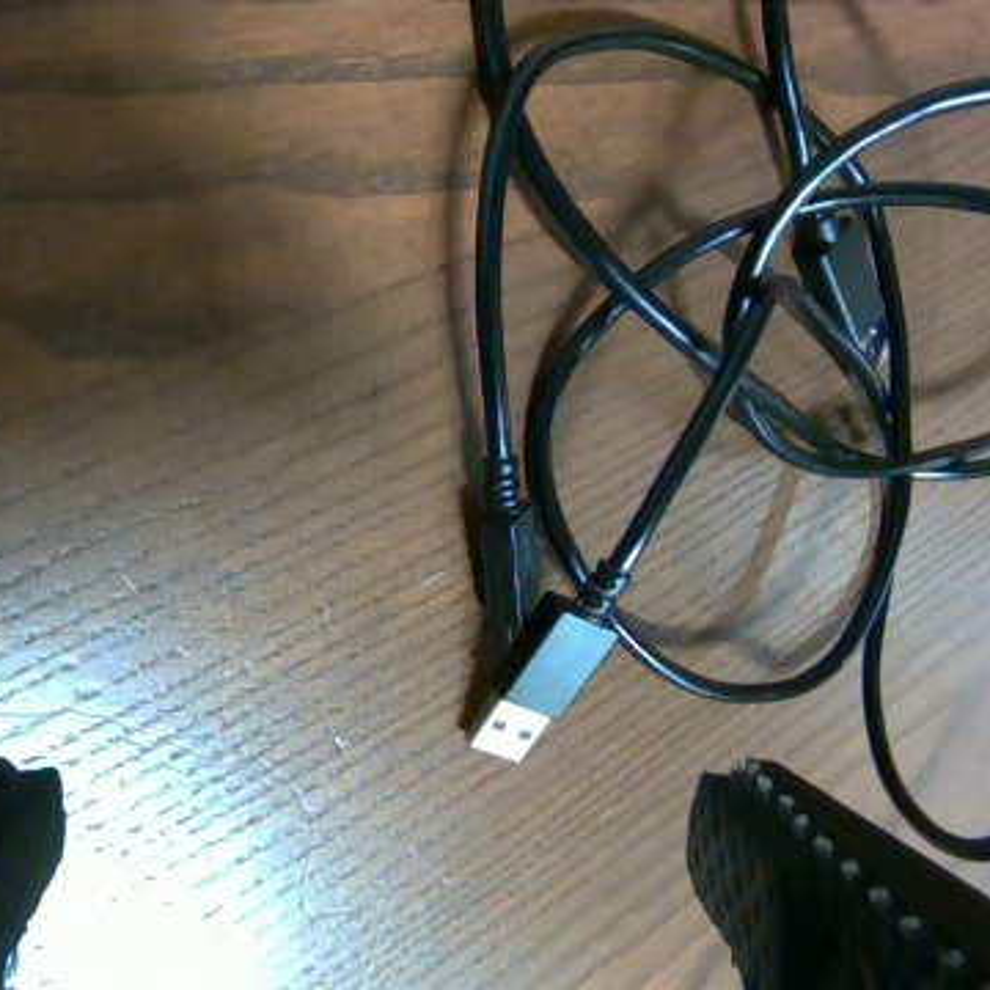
Okay, and how long is the plug at (x=551, y=661)? Tell me briefly. Answer: around 0.034 m
What depth would a depth sensor at the camera report for the plug at (x=551, y=661)? Tell me briefly. Answer: About 0.166 m from the camera.
